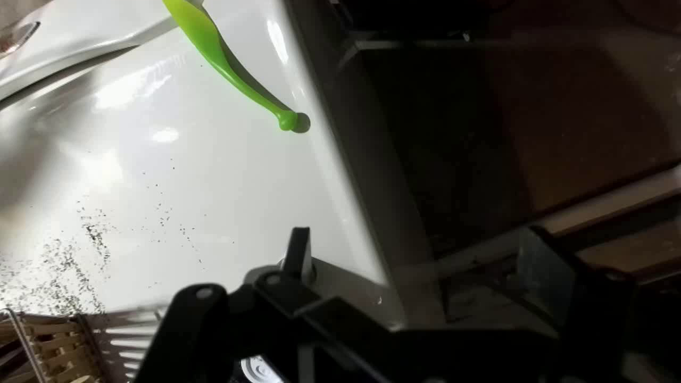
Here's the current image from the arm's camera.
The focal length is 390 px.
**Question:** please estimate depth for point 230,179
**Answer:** It's about 15.0 in away.

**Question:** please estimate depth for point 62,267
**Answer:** It's about 16.9 in away.

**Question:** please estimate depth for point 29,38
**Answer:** It's about 15.3 in away.

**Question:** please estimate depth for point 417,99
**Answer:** It's about 31.2 in away.

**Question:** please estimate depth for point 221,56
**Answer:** It's about 13.8 in away.

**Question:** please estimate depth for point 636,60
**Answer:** It's about 28.1 in away.

